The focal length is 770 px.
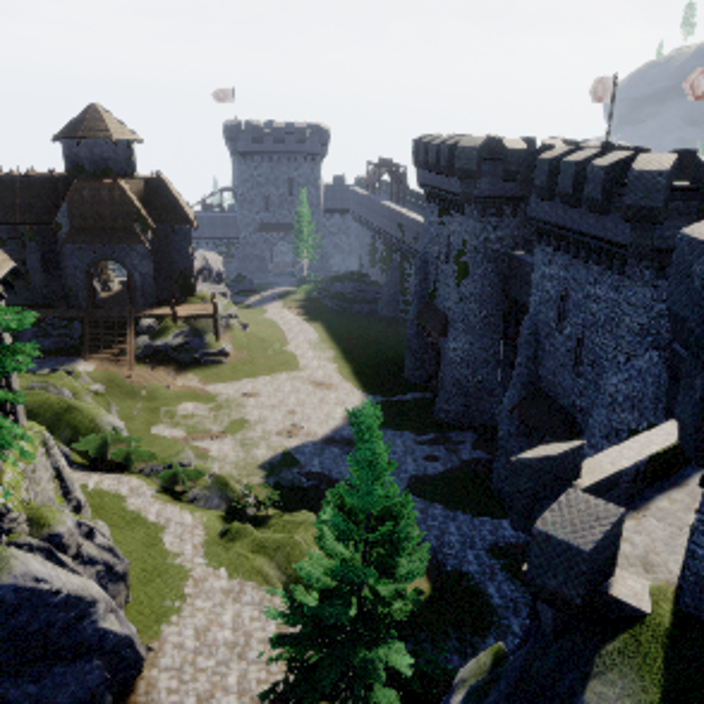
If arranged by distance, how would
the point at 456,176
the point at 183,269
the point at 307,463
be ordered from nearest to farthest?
the point at 307,463, the point at 456,176, the point at 183,269

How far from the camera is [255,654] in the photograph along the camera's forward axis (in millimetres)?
24732

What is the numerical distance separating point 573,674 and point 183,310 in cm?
5162

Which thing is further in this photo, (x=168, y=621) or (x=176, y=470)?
(x=176, y=470)

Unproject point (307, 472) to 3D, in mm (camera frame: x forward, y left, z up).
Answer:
(42189, 2365, -6876)

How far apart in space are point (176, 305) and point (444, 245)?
22.2 meters

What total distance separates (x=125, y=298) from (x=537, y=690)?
59.7 m

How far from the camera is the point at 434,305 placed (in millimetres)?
54847

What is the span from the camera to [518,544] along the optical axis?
115 feet

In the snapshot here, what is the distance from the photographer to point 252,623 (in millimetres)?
26022

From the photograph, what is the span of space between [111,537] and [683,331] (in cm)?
2442

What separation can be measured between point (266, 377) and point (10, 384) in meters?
31.8

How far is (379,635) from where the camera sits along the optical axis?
67.8ft

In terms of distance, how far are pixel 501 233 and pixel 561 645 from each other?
121 ft

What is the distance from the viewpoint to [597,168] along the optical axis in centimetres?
3011

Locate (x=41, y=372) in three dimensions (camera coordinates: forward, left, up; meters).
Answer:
(50.99, 19.63, -1.69)

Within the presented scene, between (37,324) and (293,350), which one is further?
(293,350)

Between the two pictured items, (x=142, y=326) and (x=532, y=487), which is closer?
(x=532, y=487)

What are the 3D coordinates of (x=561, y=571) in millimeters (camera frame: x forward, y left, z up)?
(14371, -4147, -4341)

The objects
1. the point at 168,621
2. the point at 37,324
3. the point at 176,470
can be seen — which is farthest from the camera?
the point at 37,324

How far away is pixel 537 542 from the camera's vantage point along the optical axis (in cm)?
1474

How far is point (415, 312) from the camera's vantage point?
190ft

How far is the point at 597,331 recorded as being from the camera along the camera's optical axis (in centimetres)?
3209
